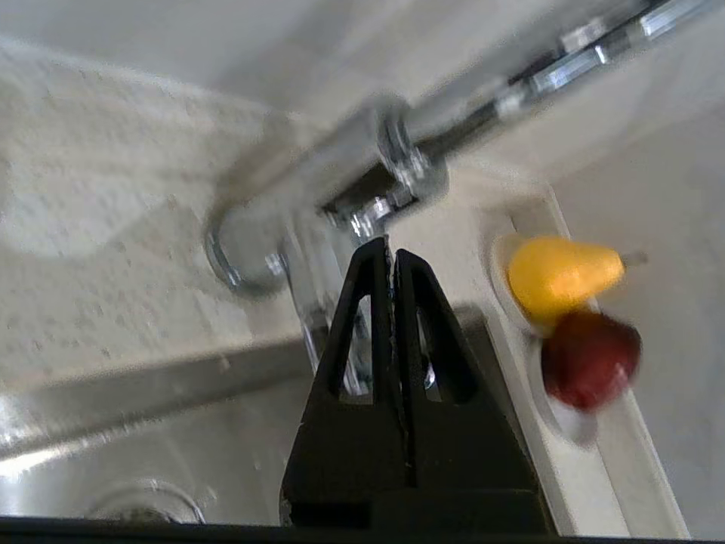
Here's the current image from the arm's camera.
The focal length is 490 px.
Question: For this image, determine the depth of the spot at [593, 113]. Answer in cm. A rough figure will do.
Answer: 40 centimeters.

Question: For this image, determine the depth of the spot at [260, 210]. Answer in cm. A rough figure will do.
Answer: 23 centimeters.

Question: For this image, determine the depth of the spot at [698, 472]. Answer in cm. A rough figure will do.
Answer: 46 centimeters.

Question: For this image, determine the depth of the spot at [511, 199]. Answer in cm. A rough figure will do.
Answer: 52 centimeters.

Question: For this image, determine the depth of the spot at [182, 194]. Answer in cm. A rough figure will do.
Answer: 24 centimeters.

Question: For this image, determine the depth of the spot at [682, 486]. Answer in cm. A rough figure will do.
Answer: 47 centimeters.

